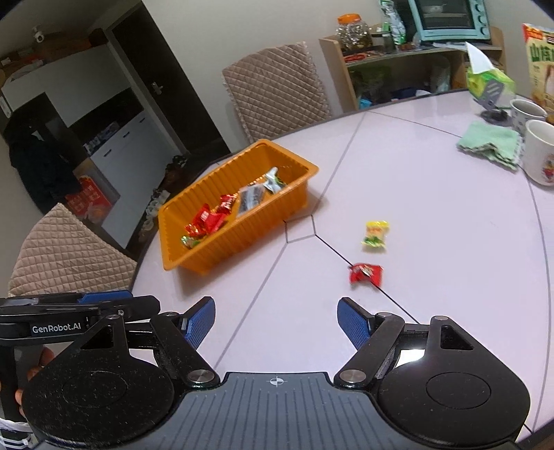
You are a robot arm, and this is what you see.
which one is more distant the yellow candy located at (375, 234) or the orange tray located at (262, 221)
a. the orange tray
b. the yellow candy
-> a
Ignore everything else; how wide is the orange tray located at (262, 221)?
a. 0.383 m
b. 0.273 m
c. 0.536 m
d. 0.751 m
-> b
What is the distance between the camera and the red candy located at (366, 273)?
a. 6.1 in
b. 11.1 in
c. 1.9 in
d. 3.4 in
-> b
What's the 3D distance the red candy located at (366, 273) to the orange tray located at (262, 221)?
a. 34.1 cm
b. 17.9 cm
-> b
